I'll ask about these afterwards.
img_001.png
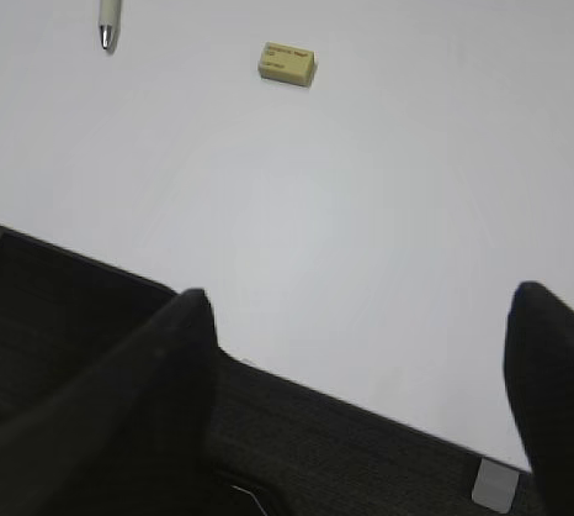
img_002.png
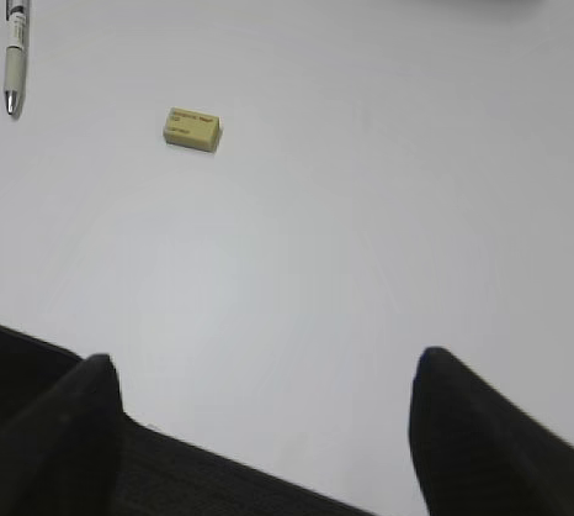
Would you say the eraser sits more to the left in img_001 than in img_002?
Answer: no
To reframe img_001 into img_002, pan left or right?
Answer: right
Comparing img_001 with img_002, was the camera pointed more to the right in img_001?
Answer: no
